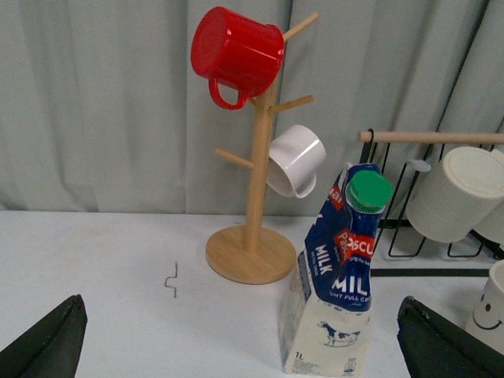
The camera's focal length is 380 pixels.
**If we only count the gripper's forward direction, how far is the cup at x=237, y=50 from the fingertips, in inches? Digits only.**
11.9

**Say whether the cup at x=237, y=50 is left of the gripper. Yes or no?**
No

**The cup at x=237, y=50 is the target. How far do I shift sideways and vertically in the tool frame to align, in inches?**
1.0 right, 1.1 up

